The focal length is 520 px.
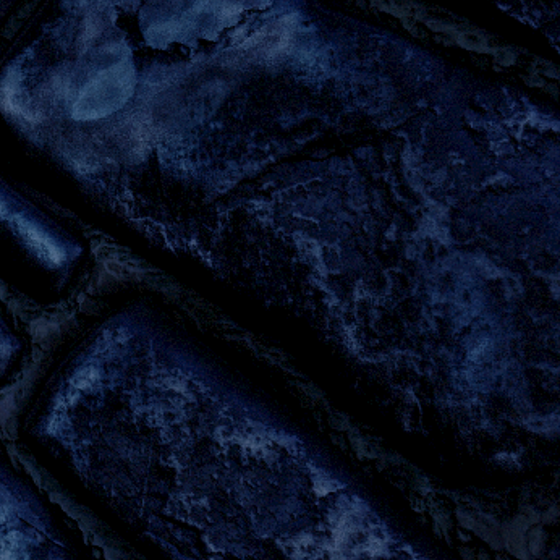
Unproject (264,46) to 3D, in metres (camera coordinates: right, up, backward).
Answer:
(-0.04, 0.44, -0.99)

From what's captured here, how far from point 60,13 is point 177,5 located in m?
0.25

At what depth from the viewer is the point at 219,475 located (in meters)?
0.95

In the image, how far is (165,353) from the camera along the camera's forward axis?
38.3 inches

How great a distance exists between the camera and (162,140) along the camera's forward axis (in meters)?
1.00

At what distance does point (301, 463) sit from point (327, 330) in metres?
0.24

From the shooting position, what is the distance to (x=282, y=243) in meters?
0.97

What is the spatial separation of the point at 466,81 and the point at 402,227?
267 millimetres

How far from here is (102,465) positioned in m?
0.97

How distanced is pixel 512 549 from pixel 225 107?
907 millimetres

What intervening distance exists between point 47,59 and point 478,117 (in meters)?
0.84

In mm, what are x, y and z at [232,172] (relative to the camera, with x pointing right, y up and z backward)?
(-97, 202, -982)

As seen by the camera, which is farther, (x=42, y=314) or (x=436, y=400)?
(x=42, y=314)

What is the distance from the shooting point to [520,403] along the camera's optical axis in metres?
0.92

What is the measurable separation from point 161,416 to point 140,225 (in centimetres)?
37

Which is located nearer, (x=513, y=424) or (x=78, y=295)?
(x=513, y=424)

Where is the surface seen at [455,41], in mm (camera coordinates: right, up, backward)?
(289, 407, -961)

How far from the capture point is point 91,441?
3.19ft

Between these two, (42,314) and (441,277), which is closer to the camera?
(441,277)

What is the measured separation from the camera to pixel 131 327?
38.6 inches

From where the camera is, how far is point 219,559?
939mm
